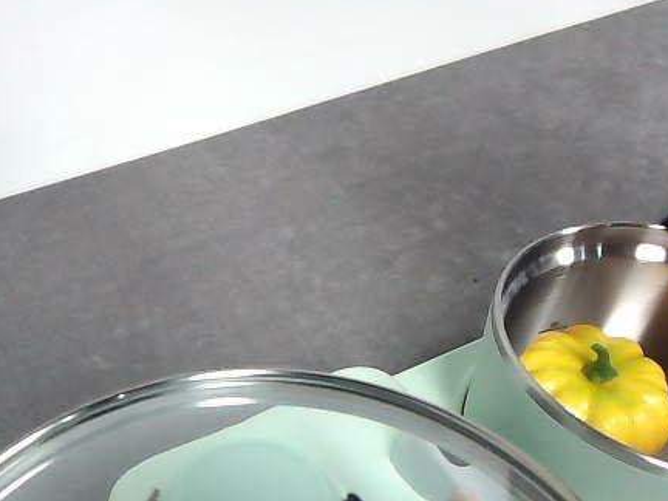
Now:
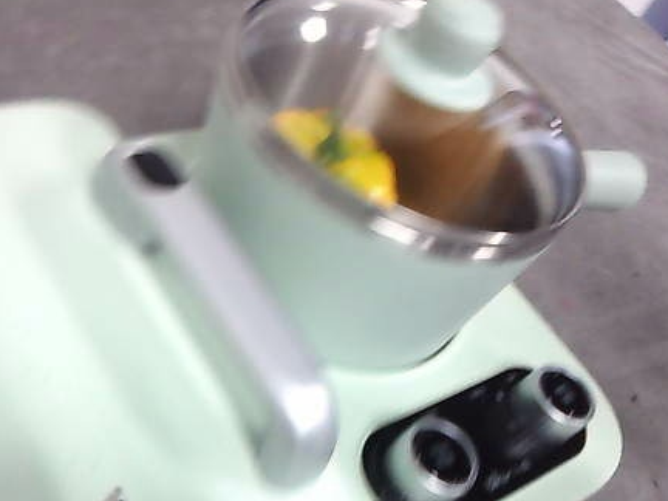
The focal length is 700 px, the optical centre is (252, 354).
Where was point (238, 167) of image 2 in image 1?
[524, 415]
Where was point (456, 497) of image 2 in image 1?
out of view
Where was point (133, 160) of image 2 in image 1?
hidden
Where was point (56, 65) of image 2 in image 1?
[321, 292]
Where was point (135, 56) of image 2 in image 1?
[383, 265]
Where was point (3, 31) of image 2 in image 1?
[276, 273]
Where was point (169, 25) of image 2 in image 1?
[407, 226]
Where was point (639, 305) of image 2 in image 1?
out of view
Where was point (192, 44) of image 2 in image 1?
[430, 238]
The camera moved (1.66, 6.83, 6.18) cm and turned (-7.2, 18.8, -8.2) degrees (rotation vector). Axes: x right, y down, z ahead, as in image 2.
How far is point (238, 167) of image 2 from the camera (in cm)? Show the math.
In image 1: (524, 415)
Lens distortion: small
Without the rotation = (524, 415) rotated by (7.2, -18.8, 8.2) degrees = (277, 345)
Shift in y = 345 - 167 = 178 px
Pixels from centre = 345 - 354 = -9 px
Depth = (focal length * move down - pixels from centre * move ahead) / shift = (700 * 6.83 - (-9) * 6.18) / 178 = (4781 - (-55.62)) / 178 = 4836.62 / 178 = 27.2 cm
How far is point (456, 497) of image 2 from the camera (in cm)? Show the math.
In image 1: out of view, so can't triangulate
Depth by eye ≈ 28.4 cm
